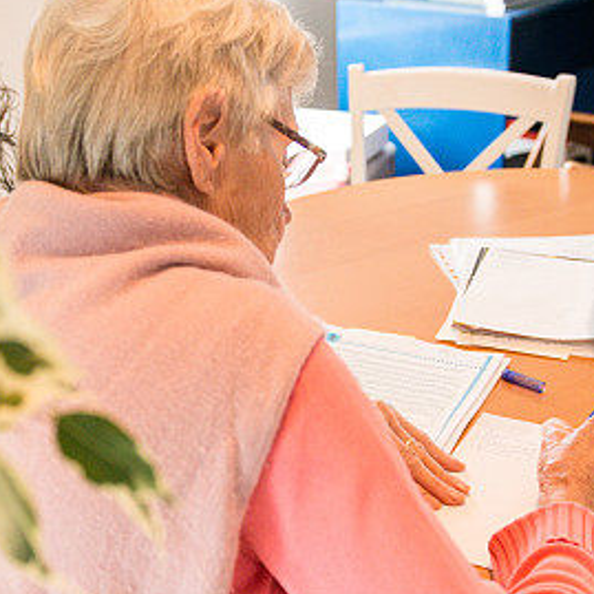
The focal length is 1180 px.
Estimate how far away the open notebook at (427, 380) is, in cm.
134.5
